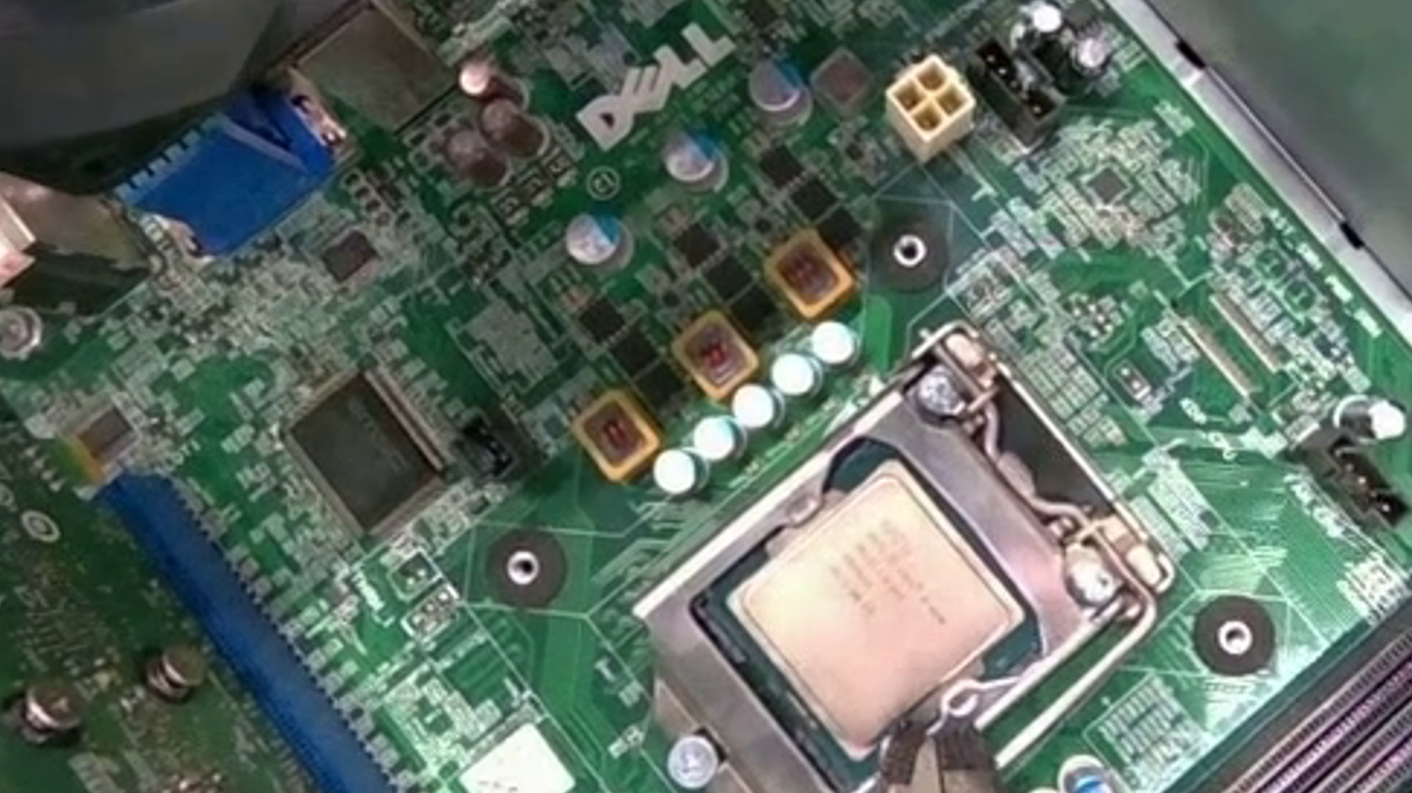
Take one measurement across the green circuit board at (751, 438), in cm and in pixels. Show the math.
Actual size ≈ 16.0 cm
Opposite edges: (386, 759), (1172, 70)
Apparent size = √((1172 − 386)² + (759 − 70)²) = 1045 px
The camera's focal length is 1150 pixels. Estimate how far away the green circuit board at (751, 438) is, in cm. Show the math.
Depth = focal length × actual size / apparent size = 1150 × 16.0 / 1045 = 17.6 cm
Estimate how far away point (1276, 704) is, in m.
0.170
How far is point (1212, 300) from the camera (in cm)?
17.8
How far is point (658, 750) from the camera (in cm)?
16.9
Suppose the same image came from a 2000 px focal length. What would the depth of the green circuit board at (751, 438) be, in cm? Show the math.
Depth = focal length × actual size / apparent size = 2000 × 16.0 / 1045 = 30.6 cm
